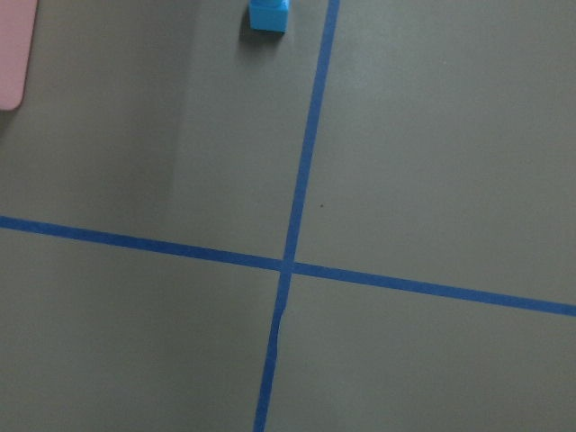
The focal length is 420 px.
1. what depth is the point at (418, 298) at
Say it as you would aloud.
thirty-six centimetres
2. Depth estimate for the point at (50, 177), please. Say it as you would aloud.
thirty-five centimetres
3. How far away from the viewer does the point at (251, 322) sit? Say it as you would aloud.
thirty-six centimetres
4. How far is the point at (27, 146) from me, looking through this camera? Say it as you would aloud.
thirty-five centimetres
5. Quick one: depth of the point at (298, 244)? Say it as you would aloud.
thirty-six centimetres
